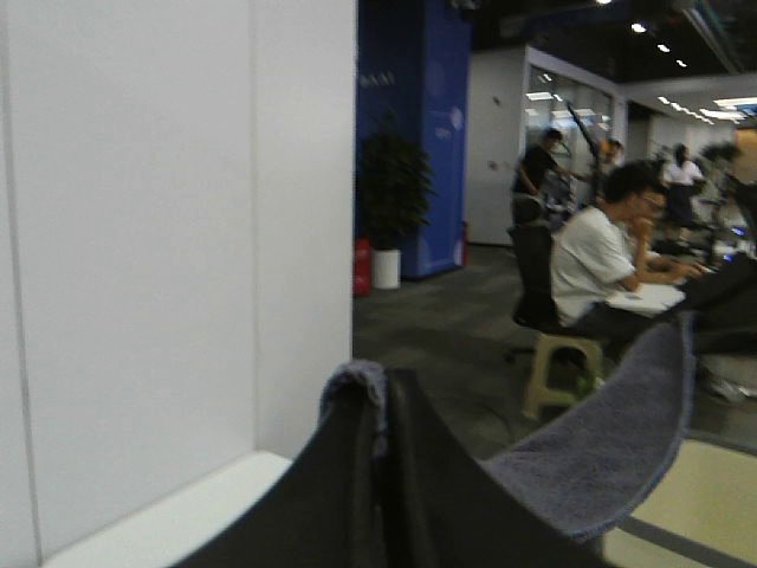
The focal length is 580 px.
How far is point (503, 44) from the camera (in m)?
7.12
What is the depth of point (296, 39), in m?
1.17
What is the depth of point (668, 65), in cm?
652.3
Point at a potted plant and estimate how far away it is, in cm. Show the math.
Pixel: (393, 186)
Endpoints: (390, 115), (399, 271)
Apparent span = sqrt((399 - 390)^2 + (271 - 115)^2) = 156 px
Physical span ≈ 165.6 cm
Distance = focal length * physical span / apparent span = 580 * 165.6 / 156 = 615.7 cm
